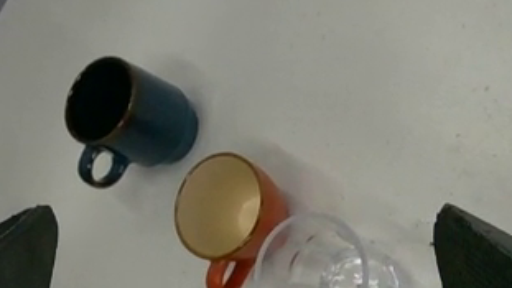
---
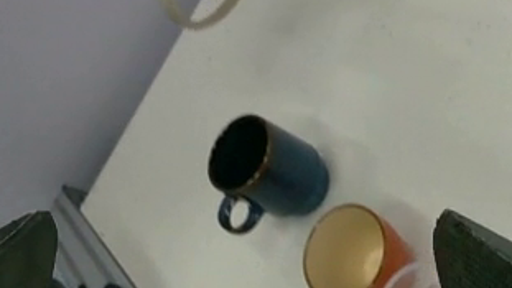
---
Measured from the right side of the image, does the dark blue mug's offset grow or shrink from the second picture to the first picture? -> Grow.
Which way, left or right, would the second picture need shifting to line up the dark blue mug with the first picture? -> Left.
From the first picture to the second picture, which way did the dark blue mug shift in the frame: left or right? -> Right.
